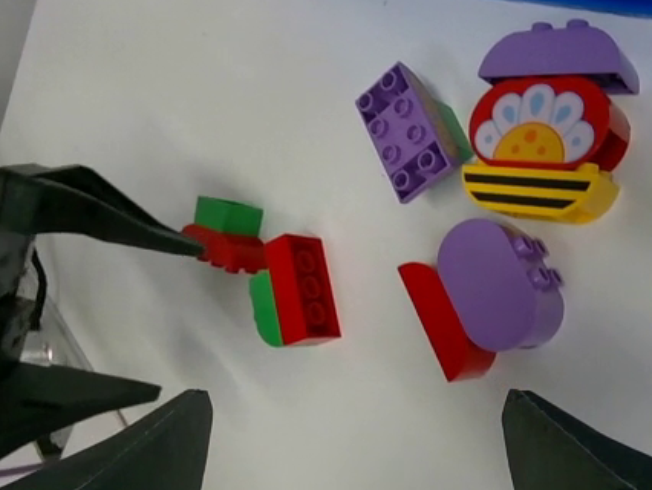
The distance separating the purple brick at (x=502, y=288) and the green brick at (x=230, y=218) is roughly twenty centimetres.
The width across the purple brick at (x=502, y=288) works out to five centimetres.
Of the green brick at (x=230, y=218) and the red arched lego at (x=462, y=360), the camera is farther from the green brick.
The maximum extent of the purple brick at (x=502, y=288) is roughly six centimetres.
